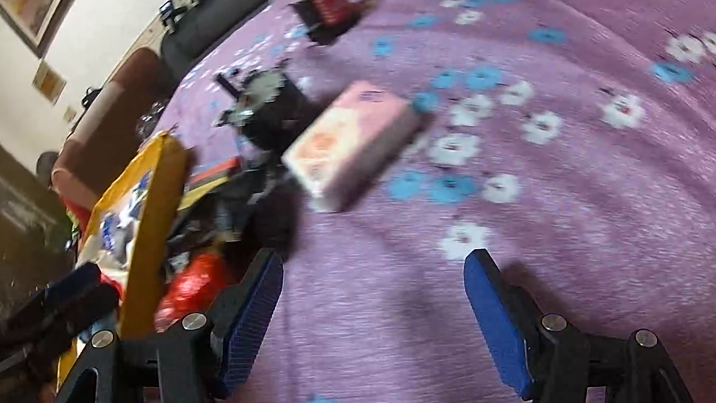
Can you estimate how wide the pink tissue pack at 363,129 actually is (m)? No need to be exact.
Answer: Roughly 0.07 m
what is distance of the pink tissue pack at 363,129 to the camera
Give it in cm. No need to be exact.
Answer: Roughly 19 cm
